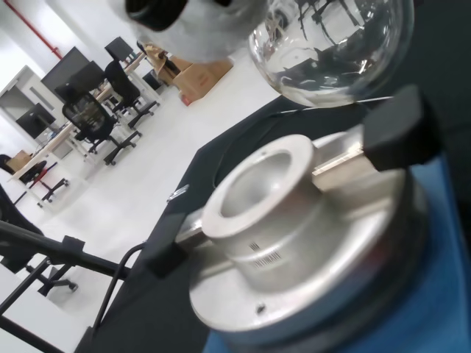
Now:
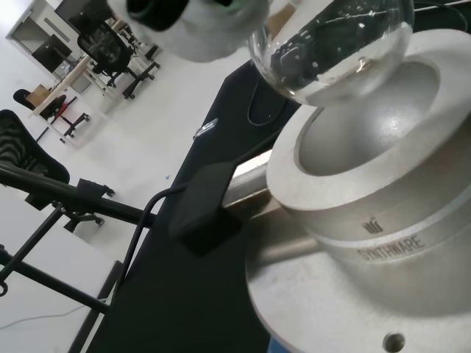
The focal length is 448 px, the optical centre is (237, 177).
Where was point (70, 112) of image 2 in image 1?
[49, 177]
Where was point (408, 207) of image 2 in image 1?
[271, 234]
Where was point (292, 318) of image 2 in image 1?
[212, 307]
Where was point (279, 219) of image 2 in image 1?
[212, 251]
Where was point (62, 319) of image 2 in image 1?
out of view
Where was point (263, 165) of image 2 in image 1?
[202, 215]
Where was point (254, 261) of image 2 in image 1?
[195, 278]
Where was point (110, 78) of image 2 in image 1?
[92, 145]
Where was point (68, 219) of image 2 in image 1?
[42, 284]
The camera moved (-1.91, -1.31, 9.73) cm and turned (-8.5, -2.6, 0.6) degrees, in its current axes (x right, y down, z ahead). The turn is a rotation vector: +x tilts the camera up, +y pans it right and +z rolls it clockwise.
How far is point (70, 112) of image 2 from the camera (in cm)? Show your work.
In image 1: (49, 177)
Lens distortion: small
With the camera's turn undone = (49, 177) rotated by (8.5, 2.6, -0.6) degrees = (70, 112)
Disparity in x = 70 − 70 = 0 px, too small to triangulate
Depth by eye ≈ 587.1 cm
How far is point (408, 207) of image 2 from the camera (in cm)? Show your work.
In image 1: (271, 234)
Lens distortion: small
With the camera's turn undone = (271, 234) rotated by (8.5, 2.6, -0.6) degrees = (291, 167)
Disparity in x = 291 − 408 = -117 px
Pixels from centre = 291 − 237 = 54 px
Depth = (focal length × move right − pixels from centre × move ahead) ÷ disparity = (448 × (-1.91) − 54 × 9.73) ÷ (-117) = (-855.68 − 525.42) ÷ (-117) = -1381.1 ÷ (-117) = 11.8 cm
